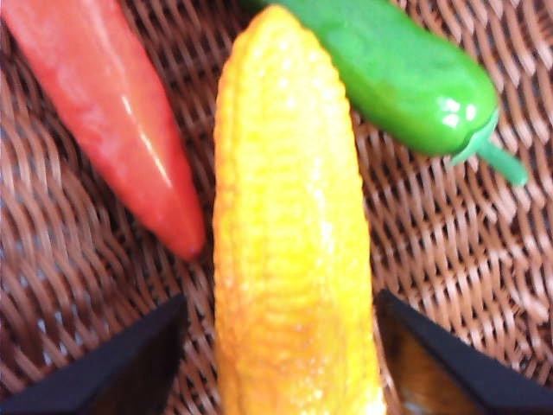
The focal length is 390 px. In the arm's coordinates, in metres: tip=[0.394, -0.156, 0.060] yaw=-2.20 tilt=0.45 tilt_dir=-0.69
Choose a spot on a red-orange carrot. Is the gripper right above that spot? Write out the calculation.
Red-orange carrot: pixel (111, 121)
Where the gripper would land: (286, 302)
Error right in the picture ~ -0.053 m
Error up in the picture ~ 0.056 m
Picture right, in the arm's axes = (cos(yaw), sin(yaw)) = (cos(-2.20), sin(-2.20)) = (-0.589, -0.808)
Picture up, in the arm's axes = (-sin(yaw), cos(yaw)) = (0.808, -0.589)
Move = error right * picture right + error up * picture up = -0.053 * (-0.589, -0.808) + 0.056 * (0.808, -0.589) = (0.076, 0.010) m
Goal = tip + move = (0.394, -0.156) + (0.076, 0.010) = (0.470, -0.146) m
Distance to move = sqrt(0.076**2 + 0.010**2) = 0.077 m
Lined up (within 0.02 m)? 0.077 >= 0.02, so no
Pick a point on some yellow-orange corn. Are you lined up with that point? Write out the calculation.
Yellow-orange corn: pixel (295, 260)
Where the gripper would land: (286, 302)
Error right in the picture ~ 0.001 m
Error up in the picture ~ 0.014 m
Picture right, in the arm's axes = (cos(yaw), sin(yaw)) = (cos(-2.20), sin(-2.20)) = (-0.589, -0.808)
Picture up, in the arm's axes = (-sin(yaw), cos(yaw)) = (0.808, -0.589)
Move = error right * picture right + error up * picture up = 0.001 * (-0.589, -0.808) + 0.014 * (0.808, -0.589) = (0.011, -0.009) m
Goal = tip + move = (0.394, -0.156) + (0.011, -0.009) = (0.405, -0.165) m
Distance to move = sqrt(0.011**2 + (-0.009)**2) = 0.014 m
Lined up (within 0.02 m)? 0.014 < 0.02, so yes
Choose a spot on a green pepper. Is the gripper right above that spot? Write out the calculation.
Green pepper: pixel (405, 79)
Where the gripper would land: (286, 302)
Error right in the picture ~ 0.036 m
Error up in the picture ~ 0.068 m
Picture right, in the arm's axes = (cos(yaw), sin(yaw)) = (cos(-2.20), sin(-2.20)) = (-0.589, -0.808)
Picture up, in the arm's axes = (-sin(yaw), cos(yaw)) = (0.808, -0.589)
Move = error right * picture right + error up * picture up = 0.036 * (-0.589, -0.808) + 0.068 * (0.808, -0.589) = (0.034, -0.069) m
Goal = tip + move = (0.394, -0.156) + (0.034, -0.069) = (0.428, -0.225) m
Distance to move = sqrt(0.034**2 + (-0.069)**2) = 0.077 m
Lined up (within 0.02 m)? 0.077 >= 0.02, so no
